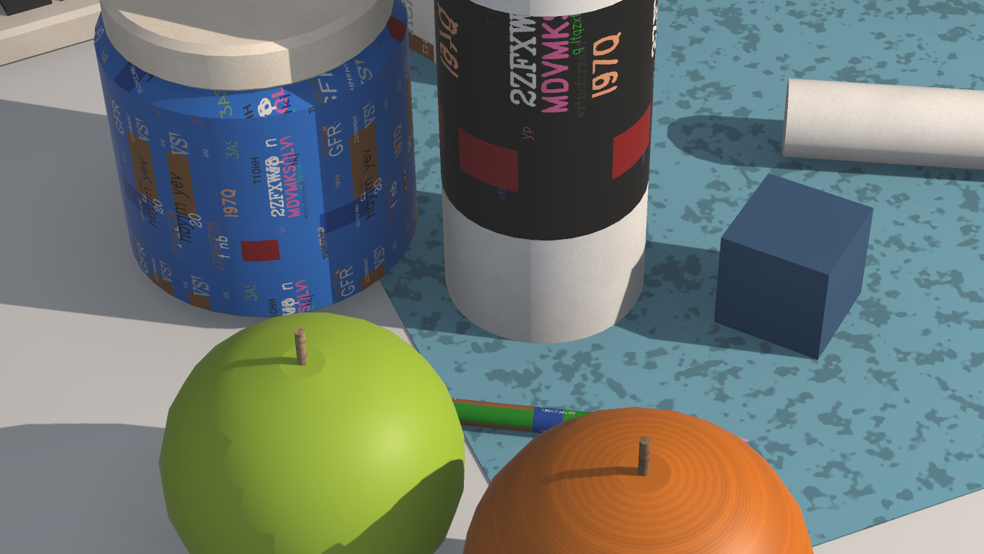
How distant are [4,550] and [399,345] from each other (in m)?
0.124

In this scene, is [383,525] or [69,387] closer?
[383,525]

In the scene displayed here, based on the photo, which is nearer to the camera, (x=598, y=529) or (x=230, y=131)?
(x=598, y=529)

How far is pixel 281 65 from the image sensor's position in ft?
1.733

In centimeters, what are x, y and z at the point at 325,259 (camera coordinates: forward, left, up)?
(57.3, 4.8, 0.5)

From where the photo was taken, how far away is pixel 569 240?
55.5 cm

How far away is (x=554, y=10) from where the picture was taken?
502mm

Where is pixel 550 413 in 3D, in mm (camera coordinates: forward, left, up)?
(549, -16, -38)

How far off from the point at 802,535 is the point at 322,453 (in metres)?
0.112

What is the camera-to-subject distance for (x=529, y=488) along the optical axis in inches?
17.54

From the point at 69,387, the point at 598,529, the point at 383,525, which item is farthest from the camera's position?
the point at 69,387

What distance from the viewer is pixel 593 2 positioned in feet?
1.650

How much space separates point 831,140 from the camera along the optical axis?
0.626m

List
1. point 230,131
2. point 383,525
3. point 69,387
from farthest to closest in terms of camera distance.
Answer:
point 69,387, point 230,131, point 383,525

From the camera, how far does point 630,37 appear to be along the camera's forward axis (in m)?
0.519

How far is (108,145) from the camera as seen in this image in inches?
25.74

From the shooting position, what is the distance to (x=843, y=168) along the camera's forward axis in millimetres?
638

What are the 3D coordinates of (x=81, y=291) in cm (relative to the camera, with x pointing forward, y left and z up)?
(60.1, 12.4, -0.4)

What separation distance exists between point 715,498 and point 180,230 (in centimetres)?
19.9

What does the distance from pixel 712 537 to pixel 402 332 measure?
176 millimetres

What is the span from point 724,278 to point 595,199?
51 millimetres
